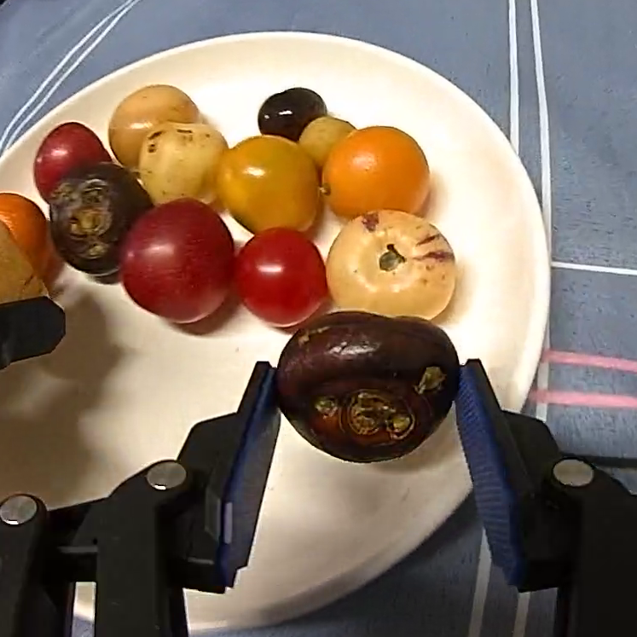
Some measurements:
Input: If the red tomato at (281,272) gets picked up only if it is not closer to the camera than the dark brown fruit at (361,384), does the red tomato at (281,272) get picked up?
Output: Yes
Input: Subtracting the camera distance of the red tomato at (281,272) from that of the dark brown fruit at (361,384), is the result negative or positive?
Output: Negative
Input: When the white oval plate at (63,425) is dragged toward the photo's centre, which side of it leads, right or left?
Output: Right
